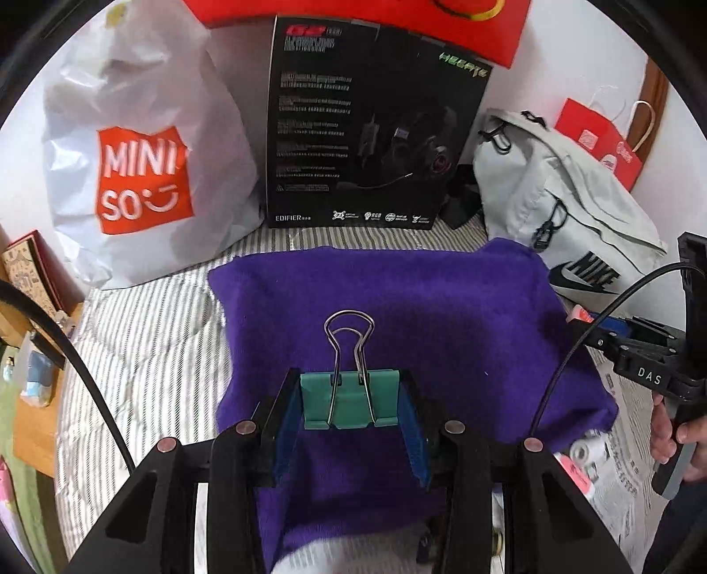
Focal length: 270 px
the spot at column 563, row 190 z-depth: 22.6 centimetres
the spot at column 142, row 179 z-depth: 12.7 centimetres
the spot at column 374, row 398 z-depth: 10.8 centimetres
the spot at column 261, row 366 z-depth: 17.5 centimetres
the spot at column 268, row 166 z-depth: 23.3 centimetres
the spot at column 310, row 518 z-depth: 12.9 centimetres
